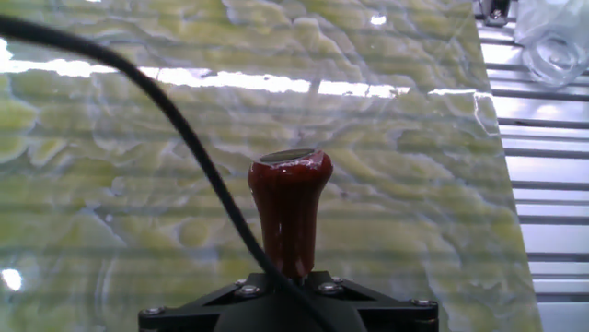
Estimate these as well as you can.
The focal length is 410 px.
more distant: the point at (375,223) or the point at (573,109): the point at (573,109)
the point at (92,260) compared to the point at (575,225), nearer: the point at (92,260)
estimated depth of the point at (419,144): 46 cm
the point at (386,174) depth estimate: 44 cm
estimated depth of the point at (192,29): 49 cm
